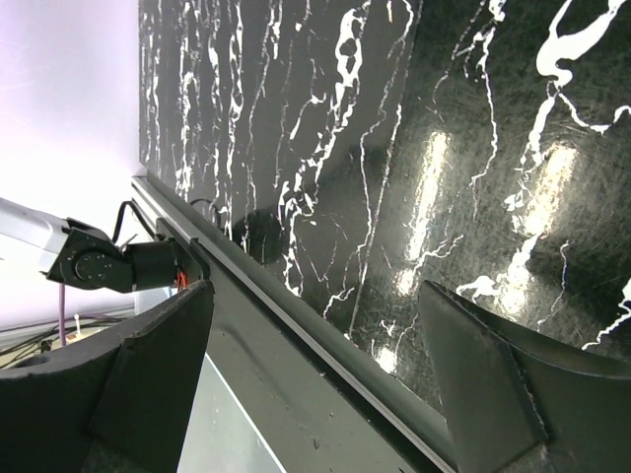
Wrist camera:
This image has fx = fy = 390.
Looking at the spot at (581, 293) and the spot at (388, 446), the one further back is the spot at (388, 446).
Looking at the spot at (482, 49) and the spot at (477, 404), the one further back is the spot at (482, 49).
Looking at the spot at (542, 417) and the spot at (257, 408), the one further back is the spot at (257, 408).
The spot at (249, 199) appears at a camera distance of thirty-six centimetres.
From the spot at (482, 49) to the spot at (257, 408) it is thirty-five centimetres.
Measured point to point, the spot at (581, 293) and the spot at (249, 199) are twenty-seven centimetres apart.
